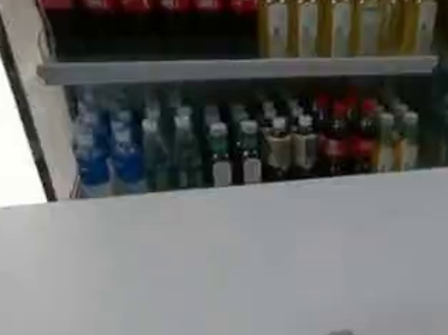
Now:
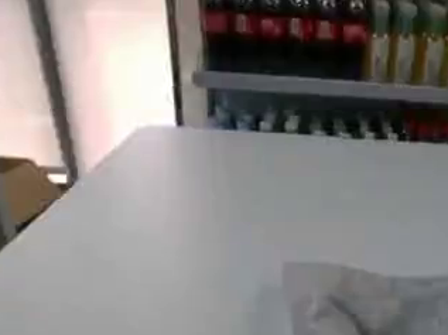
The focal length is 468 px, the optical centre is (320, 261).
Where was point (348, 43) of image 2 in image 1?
[237, 12]
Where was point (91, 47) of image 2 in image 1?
out of view
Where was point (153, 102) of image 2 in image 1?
out of view
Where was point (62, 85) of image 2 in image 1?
out of view
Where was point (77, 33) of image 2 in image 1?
out of view
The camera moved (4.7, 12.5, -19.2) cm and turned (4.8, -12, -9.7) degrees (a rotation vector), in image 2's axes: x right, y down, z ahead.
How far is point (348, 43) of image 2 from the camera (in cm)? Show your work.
Same point in image 1: (237, 12)
Lens distortion: small
Without the rotation = (237, 12) rotated by (-4.8, 12, 9.7) degrees = (375, 60)
Parallax in x = 375 - 348 = 27 px
Pixels from centre = 375 - 320 = 55 px
Depth = (focal length × move right - pixels from centre × move ahead) / parallax = (468 × 4.7 - 55 × (-19.2)) / 27 = (2199.6 - (-1056)) / 27 = 3255.6 / 27 = 120.6 cm
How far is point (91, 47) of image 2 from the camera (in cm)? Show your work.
Same point in image 1: out of view, so can't triangulate
Depth ≈ 171.7 cm
